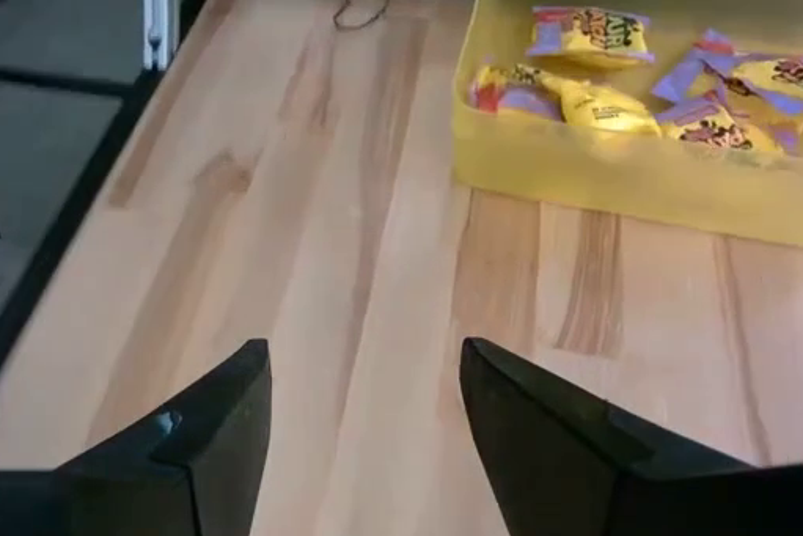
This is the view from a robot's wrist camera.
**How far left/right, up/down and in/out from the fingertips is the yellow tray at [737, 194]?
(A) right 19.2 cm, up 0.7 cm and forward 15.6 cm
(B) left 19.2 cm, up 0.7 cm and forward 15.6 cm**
A

